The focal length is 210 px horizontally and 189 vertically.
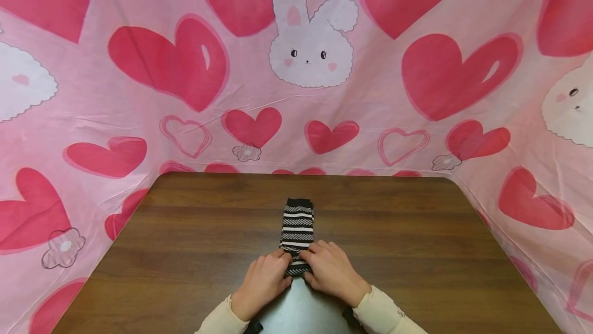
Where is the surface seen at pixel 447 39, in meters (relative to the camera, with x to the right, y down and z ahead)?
(0.298, -0.279, 0.426)

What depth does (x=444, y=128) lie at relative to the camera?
0.590 metres

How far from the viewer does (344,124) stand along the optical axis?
0.581 m

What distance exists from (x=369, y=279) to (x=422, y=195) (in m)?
0.347

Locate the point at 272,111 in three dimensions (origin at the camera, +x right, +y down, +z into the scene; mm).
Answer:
(-64, -156, 557)

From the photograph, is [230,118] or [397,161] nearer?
[230,118]

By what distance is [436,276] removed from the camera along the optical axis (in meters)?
0.497

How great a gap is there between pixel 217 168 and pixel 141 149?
22.3 cm

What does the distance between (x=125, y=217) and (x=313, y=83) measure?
0.656 meters

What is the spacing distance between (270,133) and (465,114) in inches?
20.29

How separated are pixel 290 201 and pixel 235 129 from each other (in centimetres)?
27.7

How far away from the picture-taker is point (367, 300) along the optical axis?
0.370 m

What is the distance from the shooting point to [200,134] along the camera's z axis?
0.615m

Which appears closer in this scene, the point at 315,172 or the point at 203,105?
the point at 203,105

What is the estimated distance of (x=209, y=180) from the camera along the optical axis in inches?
28.46

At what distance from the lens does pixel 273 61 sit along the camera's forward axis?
18.05 inches

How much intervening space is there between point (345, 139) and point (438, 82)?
258 millimetres

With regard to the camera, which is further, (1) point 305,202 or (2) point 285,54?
(1) point 305,202

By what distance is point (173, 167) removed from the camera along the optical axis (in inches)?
28.37

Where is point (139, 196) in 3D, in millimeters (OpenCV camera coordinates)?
(-475, 102, 645)

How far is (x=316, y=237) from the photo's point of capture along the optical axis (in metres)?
0.566
